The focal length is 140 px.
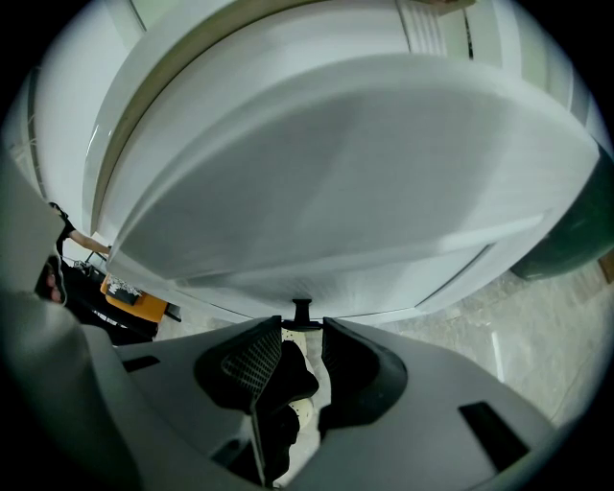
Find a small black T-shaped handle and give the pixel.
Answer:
(302,313)

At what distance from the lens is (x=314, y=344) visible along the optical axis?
57.5cm

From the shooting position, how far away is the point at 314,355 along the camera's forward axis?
0.555 metres

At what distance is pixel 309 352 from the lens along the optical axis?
0.560m
